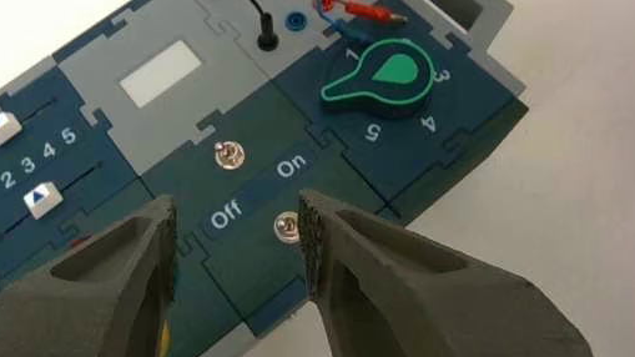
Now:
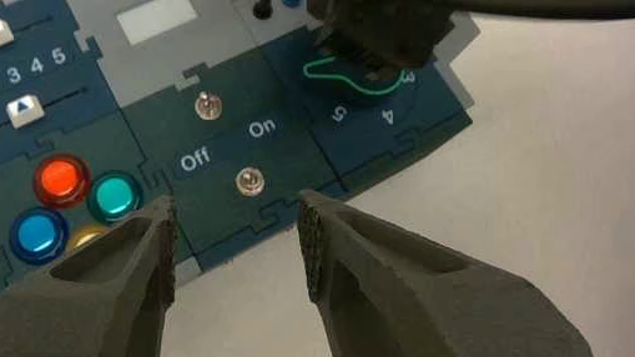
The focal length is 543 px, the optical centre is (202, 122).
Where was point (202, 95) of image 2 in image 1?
[219, 145]
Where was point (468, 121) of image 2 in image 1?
[524, 109]
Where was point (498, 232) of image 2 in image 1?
[596, 224]
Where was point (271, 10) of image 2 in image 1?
[276, 39]
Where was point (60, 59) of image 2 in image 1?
[70, 138]
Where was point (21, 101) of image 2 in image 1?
[36, 191]
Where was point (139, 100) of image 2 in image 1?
[156, 164]
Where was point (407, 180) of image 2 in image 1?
[474, 186]
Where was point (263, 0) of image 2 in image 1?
[265, 31]
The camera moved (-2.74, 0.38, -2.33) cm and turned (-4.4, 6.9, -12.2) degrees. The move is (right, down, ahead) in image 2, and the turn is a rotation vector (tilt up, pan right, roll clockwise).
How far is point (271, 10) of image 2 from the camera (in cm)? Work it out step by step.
In image 1: (276, 39)
Lens distortion: small
Corrected for the turn = (276, 39) rotated by (4.4, -6.9, 12.2) degrees = (231, 8)
Shift in x = 231 - 271 = -40 px
Pixels from centre = 231 - 202 = 29 px
Depth = (focal length * move right - pixels from centre * move ahead) / shift = (543 * (-2.74) - 29 * (-2.33)) / (-40) = (-1487.82 - (-67.57)) / (-40) = -1420.25 / (-40) = 35.5 cm
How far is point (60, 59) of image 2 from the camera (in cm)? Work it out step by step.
In image 1: (70, 138)
Lens distortion: small
Corrected for the turn = (70, 138) rotated by (4.4, -6.9, 12.2) degrees = (2, 60)
Shift in x = 2 - 60 = -58 px
Pixels from centre = 2 - 202 = -200 px
Depth = (focal length * move right - pixels from centre * move ahead) / shift = (543 * (-2.74) - (-200) * (-2.33)) / (-58) = (-1487.82 - 466) / (-58) = -1953.82 / (-58) = 33.7 cm
